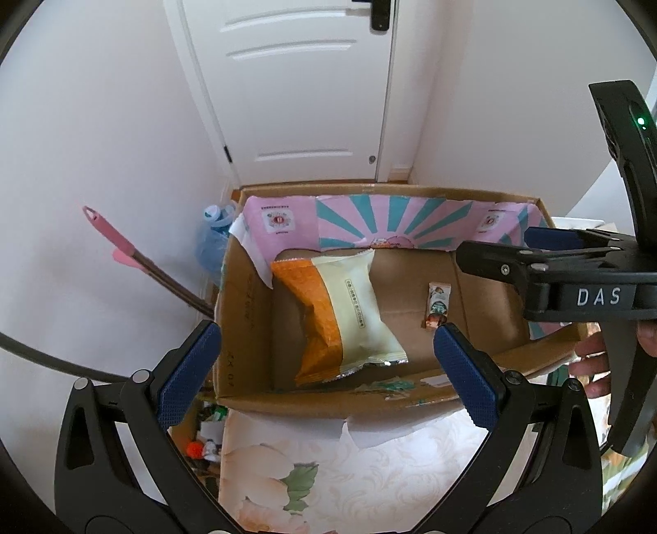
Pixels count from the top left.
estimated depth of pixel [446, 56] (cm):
63.9
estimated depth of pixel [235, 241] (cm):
18.6
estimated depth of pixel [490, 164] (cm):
57.3
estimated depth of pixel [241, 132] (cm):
103.0
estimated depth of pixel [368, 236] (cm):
26.0
